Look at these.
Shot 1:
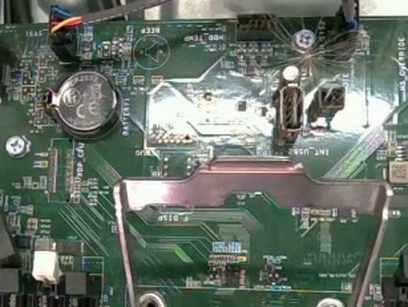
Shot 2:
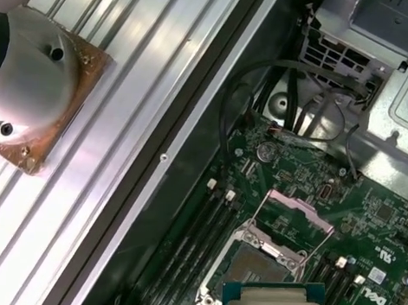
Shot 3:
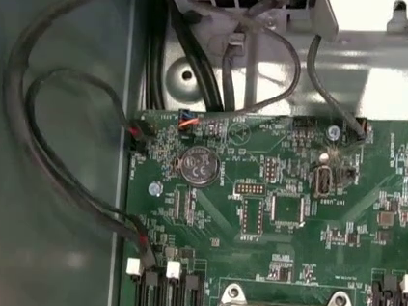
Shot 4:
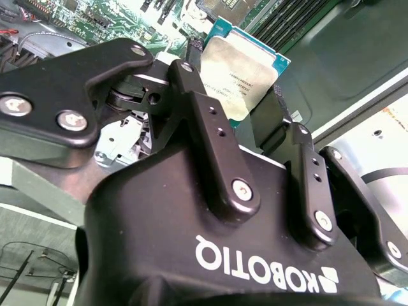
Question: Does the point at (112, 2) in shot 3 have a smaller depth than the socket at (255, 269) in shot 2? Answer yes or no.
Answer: yes

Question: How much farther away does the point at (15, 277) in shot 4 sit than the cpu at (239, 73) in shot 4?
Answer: 2.802 m

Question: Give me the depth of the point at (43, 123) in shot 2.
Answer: 0.372 m

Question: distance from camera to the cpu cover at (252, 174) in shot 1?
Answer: 0.111 m

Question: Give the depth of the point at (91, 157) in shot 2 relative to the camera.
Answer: 0.385 m

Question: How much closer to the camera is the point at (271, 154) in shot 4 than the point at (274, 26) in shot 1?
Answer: 0.063 m

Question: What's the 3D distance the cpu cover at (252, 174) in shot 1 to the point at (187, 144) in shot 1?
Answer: 0.065 m

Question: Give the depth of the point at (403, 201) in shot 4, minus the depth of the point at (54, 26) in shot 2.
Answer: -0.068 m

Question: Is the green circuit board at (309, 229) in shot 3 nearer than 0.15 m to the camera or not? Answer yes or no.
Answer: no

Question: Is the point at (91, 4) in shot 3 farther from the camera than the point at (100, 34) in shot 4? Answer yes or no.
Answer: no

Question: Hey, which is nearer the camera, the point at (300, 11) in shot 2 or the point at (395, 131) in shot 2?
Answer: the point at (395, 131) in shot 2

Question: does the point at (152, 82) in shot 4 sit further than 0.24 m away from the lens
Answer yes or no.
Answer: no

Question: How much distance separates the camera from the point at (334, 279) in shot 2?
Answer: 0.299 m

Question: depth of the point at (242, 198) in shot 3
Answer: 0.204 m

